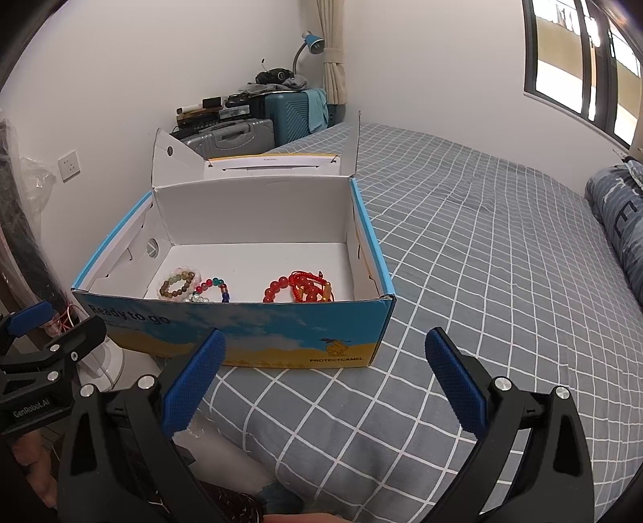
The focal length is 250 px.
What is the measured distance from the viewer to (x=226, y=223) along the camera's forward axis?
0.382m

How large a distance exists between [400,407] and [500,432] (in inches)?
7.60

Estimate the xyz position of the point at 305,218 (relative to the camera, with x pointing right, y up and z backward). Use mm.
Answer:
(-36, 69, -387)

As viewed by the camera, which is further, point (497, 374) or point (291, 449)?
point (497, 374)

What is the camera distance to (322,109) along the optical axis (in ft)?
3.701

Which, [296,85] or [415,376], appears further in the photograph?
[296,85]

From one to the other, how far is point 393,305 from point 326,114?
4.243ft

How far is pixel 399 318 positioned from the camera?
30.0 centimetres

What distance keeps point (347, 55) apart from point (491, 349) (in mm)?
1484

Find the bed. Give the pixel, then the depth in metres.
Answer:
(482, 282), 0.352 metres

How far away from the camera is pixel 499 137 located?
0.866m

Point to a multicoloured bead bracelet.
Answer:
[213,287]

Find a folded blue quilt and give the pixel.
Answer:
(619, 225)

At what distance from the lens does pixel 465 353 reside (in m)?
0.253

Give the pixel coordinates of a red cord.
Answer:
(299, 287)

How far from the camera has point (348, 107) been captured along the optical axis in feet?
4.052

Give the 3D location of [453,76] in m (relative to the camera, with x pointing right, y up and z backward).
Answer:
(0.601, 0.892, -0.827)

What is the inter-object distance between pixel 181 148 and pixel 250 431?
0.512 meters

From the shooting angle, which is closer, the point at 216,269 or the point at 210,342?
the point at 210,342

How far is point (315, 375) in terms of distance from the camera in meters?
0.240

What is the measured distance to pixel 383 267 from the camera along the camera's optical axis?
0.664 feet
